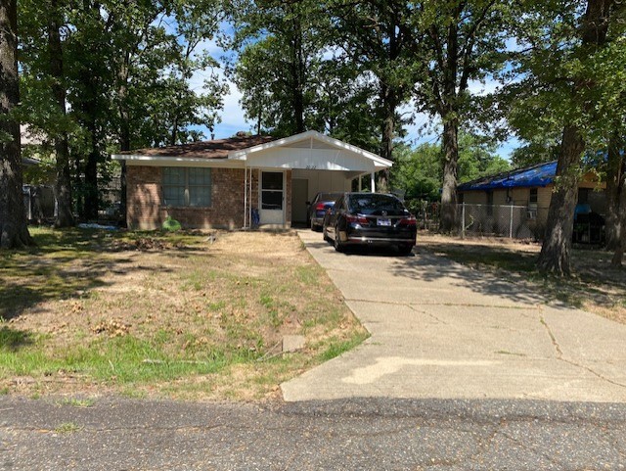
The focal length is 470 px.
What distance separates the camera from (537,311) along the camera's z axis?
712 centimetres

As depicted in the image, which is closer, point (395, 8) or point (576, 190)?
point (576, 190)

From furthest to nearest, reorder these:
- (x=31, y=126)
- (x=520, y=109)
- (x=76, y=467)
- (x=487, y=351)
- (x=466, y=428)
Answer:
(x=31, y=126) > (x=520, y=109) > (x=487, y=351) > (x=466, y=428) > (x=76, y=467)

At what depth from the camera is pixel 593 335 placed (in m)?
6.02

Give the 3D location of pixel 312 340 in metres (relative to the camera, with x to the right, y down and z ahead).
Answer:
(-0.01, 1.28, 5.77)

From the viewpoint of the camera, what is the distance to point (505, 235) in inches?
856

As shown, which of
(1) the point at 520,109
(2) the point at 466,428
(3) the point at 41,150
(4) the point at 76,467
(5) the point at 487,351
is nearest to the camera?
(4) the point at 76,467

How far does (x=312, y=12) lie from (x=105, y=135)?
12457 mm

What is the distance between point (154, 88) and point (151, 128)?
273 cm

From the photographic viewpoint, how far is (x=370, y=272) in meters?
9.51

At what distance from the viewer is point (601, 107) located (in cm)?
755

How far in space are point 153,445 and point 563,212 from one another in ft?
33.0

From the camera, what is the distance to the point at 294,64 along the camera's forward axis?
29281 millimetres

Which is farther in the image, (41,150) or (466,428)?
(41,150)

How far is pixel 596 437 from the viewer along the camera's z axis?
339cm

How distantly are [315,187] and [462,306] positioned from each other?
18346mm

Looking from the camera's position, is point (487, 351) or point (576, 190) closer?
point (487, 351)

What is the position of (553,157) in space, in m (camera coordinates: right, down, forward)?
(8.67, -2.82, 16.97)

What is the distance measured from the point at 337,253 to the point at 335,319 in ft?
18.4

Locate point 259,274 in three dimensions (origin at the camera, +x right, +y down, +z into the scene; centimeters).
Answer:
(-102, 75, 901)

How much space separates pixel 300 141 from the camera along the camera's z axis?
1803 centimetres

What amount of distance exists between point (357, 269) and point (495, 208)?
16736mm

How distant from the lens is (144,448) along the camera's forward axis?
3.09 m
